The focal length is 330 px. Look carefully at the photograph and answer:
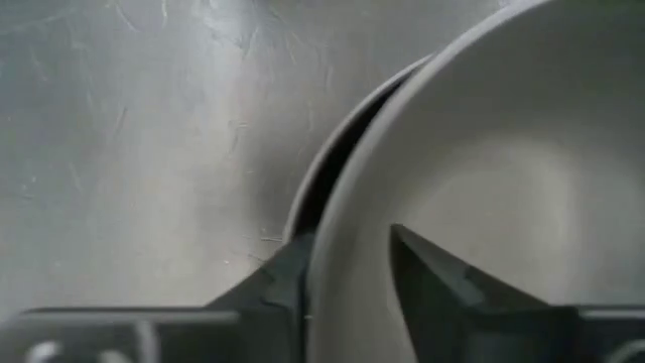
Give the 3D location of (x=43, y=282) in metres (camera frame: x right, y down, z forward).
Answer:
(-0.167, 0.058, 0.191)

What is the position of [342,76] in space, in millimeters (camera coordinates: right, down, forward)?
(11, -69, 207)

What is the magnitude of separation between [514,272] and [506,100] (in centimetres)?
7.8

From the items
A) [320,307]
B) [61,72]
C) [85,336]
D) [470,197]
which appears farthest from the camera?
[61,72]

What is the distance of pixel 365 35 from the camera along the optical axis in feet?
0.681

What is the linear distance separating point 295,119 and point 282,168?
32 mm

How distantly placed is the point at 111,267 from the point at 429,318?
0.197 metres

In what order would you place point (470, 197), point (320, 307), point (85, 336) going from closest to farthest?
point (85, 336) < point (320, 307) < point (470, 197)

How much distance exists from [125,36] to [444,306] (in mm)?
216

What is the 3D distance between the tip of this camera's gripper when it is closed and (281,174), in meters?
0.107

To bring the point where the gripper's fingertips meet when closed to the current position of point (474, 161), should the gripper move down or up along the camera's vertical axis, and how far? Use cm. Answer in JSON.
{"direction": "up", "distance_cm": 2.9}

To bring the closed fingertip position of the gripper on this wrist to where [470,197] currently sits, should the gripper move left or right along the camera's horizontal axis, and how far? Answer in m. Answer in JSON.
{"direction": "right", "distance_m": 0.053}

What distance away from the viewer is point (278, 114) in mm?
203

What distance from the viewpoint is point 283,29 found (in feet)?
0.656

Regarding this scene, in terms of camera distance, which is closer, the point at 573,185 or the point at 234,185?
the point at 573,185

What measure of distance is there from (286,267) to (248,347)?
0.035 meters

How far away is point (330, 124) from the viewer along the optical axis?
0.684ft

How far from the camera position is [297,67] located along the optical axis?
203mm

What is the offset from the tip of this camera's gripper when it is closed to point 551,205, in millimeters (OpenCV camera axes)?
(92, -10, 37)

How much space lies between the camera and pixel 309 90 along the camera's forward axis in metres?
0.205

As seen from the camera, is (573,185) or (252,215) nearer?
(573,185)

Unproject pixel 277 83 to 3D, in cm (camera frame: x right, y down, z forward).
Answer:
(-2.9, -6.3, 20.2)

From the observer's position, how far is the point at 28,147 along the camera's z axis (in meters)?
0.185

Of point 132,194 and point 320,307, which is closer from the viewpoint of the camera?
point 320,307

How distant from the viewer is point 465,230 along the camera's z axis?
143 mm

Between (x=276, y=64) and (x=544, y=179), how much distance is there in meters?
0.157

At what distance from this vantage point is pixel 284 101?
0.203 metres
